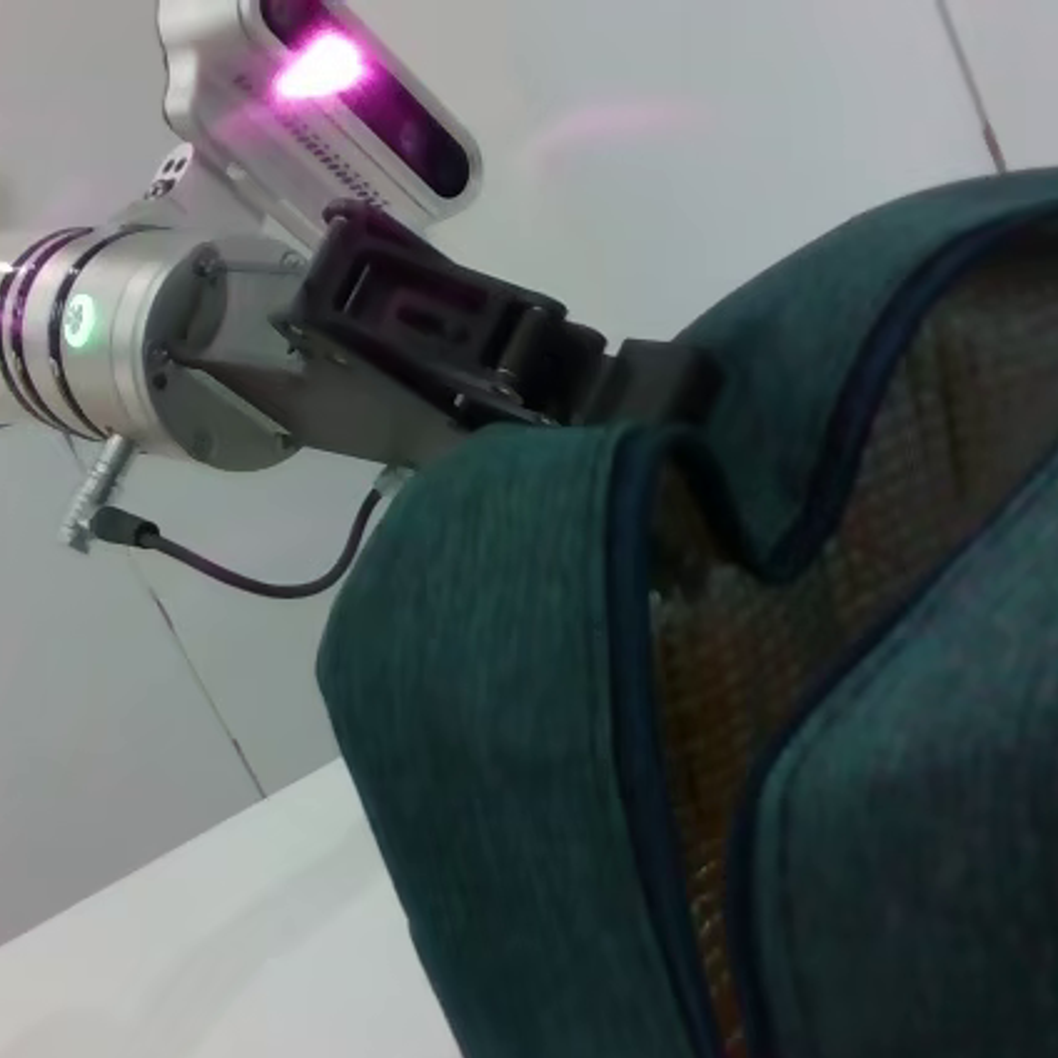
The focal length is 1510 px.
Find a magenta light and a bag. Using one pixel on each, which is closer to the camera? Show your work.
Magenta light: pixel (330, 63), depth: about 41.0 cm
Bag: pixel (772, 597), depth: about 27.4 cm
Depths: 27.4 < 41.0
Closer: bag
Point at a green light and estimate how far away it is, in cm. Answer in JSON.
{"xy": [81, 323], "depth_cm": 39.6}
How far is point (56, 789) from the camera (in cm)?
129.7
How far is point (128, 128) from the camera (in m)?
1.205
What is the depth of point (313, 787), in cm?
76.0
